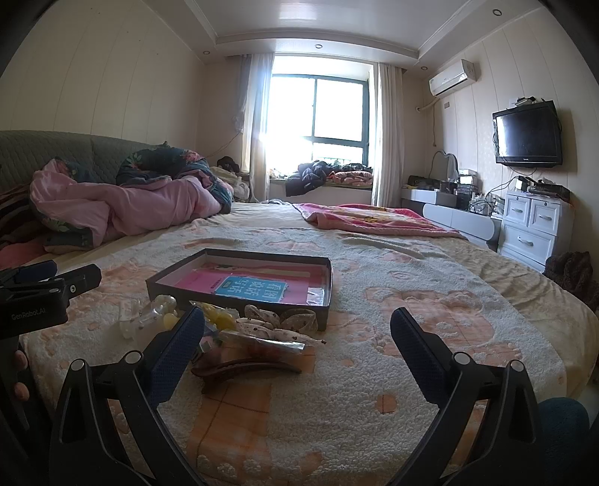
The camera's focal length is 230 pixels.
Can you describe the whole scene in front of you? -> You are facing a bed in a bedroom, with a shallow dark-edged box and a small pile of assorted items on it. Rumpled bedding is heaped on the left, and a bright window with pale curtains is at the far end. On the right there are white drawers and a wall-mounted television.
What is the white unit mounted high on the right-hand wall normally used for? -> Cooling or heating the room
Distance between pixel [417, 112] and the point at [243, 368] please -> 3.7m.
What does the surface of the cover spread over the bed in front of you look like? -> It has a fluffy, towel-like texture with a pattern of orange and cream shapes.
